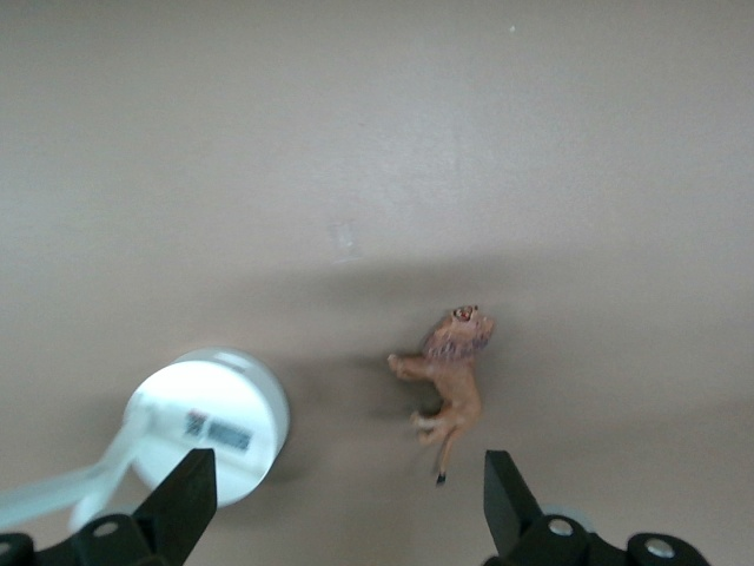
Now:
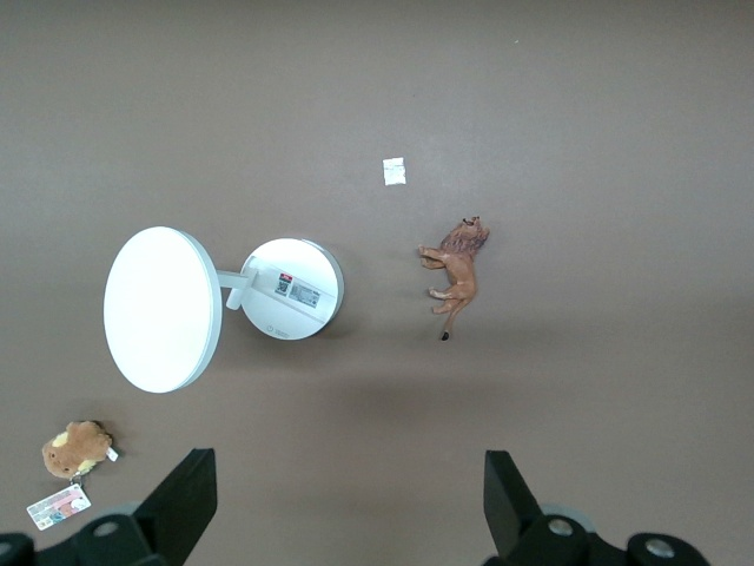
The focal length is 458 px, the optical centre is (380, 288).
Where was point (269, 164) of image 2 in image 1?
[156, 243]
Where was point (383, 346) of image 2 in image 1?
[352, 488]
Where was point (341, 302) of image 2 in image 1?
[284, 437]
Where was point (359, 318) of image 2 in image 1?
[315, 453]
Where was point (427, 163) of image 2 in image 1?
[391, 224]
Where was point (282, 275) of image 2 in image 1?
[191, 413]
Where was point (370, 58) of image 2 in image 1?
[290, 71]
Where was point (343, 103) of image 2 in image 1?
[256, 143]
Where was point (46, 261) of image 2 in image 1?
out of view
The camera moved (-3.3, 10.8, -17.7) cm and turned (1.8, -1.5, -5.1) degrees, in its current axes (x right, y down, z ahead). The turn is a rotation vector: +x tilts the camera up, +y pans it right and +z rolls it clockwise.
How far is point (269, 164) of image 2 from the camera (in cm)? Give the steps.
Match in image 1: (156, 243)
Lens distortion: small
Without the rotation = (156, 243) rotated by (-1.8, 1.5, 5.1) degrees = (176, 239)
Shift in x = 176 - 269 = -93 px
Pixels from centre = 176 - 380 = -204 px
Depth = (focal length × move right - pixels from centre × move ahead) / shift = (458 × (-3.3) - (-204) × (-17.7)) / (-93) = (-1511.4 - 3610.8) / (-93) = -5122.2 / (-93) = 55.1 cm
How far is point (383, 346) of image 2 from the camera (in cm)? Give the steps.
Match in image 1: (352, 488)
Lens distortion: small
Without the rotation = (352, 488) rotated by (-1.8, 1.5, 5.1) degrees = (345, 502)
Shift in y = 502 - 346 = 156 px
Pixels from centre = 502 - 288 = 214 px
Depth = (focal length × move down - pixels from centre × move ahead) / shift = (458 × 10.8 - 214 × (-17.7)) / 156 = (4946.4 - (-3787.8)) / 156 = 8734.2 / 156 = 56.0 cm
